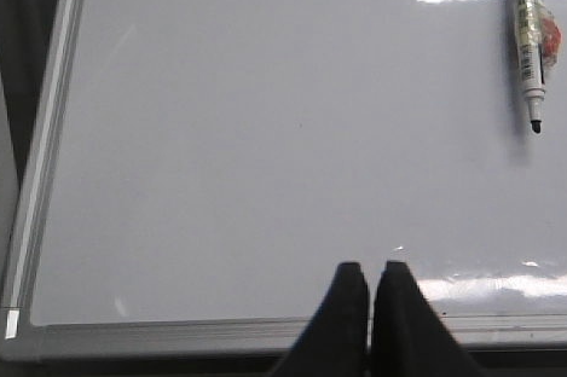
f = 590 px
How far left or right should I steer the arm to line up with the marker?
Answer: To line the gripper up with the marker, it needs to move 4.0 inches right.
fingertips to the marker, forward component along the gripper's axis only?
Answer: The marker lies ahead of the gripper tips, along the gripper axis, by 10.8 inches.
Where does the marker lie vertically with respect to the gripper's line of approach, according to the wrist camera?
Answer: To line the gripper up with the marker in its own frame, it must move 0.1 inches up.
